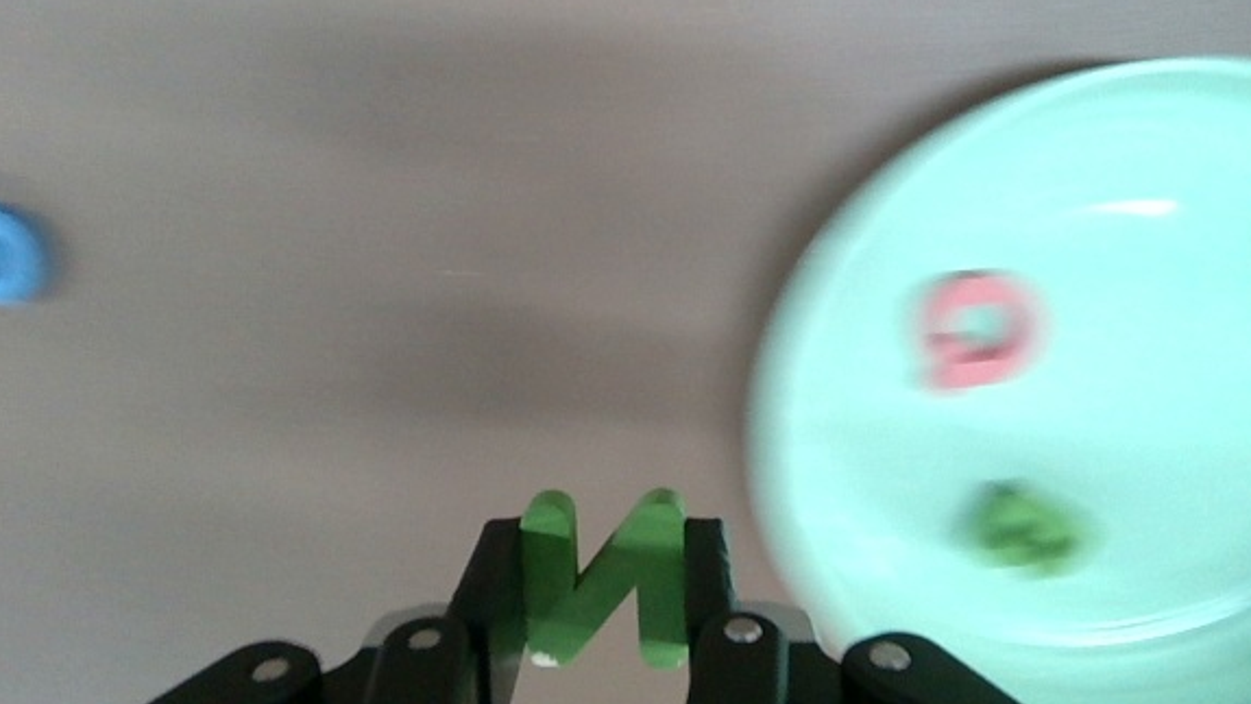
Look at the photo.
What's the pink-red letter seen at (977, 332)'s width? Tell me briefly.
Approximately 0.03 m.
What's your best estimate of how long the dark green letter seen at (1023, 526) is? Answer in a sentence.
It measures roughly 0.03 m.
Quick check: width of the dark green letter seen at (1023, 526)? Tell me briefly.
Looks like 0.02 m.
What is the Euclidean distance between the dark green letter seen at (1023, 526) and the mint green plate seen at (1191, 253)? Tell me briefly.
Around 0.09 m.
